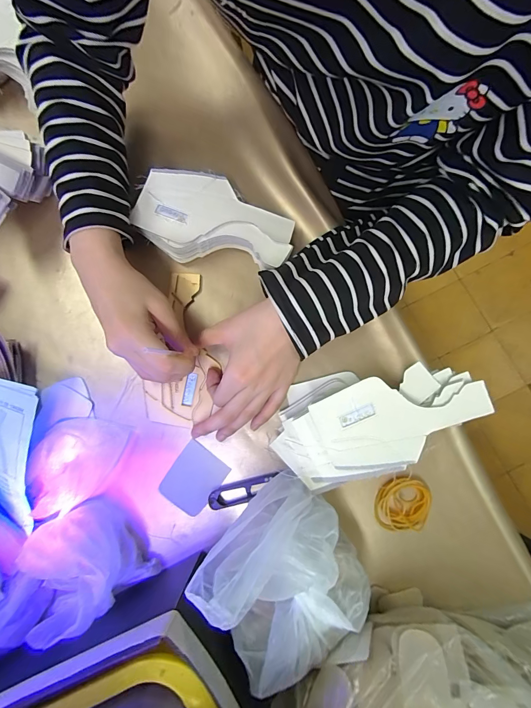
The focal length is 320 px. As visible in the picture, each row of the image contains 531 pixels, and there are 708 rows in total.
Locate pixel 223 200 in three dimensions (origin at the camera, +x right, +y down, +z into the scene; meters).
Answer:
(-0.045, -0.166, 0.349)

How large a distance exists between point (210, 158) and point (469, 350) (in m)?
0.97

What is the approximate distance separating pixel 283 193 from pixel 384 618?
1.405 ft

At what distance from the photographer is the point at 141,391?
347mm

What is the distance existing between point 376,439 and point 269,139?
346 mm

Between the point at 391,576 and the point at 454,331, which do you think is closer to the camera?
the point at 391,576

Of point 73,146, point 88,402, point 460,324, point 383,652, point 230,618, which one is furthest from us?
point 460,324

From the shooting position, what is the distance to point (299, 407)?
0.33 meters

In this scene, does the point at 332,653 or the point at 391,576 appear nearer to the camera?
the point at 332,653

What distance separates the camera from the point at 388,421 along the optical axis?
0.31 meters

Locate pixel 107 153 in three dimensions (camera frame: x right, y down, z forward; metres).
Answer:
(-0.153, -0.193, 0.312)

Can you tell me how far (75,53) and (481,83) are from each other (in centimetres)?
32.8

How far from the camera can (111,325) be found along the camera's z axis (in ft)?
0.90

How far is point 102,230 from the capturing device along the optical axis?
293mm

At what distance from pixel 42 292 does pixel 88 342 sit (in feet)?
0.27

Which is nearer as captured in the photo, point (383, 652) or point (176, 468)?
point (383, 652)

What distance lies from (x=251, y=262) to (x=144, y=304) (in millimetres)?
130

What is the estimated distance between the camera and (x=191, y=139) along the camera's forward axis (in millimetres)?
389

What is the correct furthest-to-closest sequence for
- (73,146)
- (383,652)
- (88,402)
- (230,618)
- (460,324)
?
(460,324) → (88,402) → (73,146) → (383,652) → (230,618)

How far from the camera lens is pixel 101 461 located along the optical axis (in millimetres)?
324

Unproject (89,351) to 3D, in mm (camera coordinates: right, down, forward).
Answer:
(-195, -2, 357)

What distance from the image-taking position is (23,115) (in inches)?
15.96

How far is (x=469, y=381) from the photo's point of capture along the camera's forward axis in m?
0.32
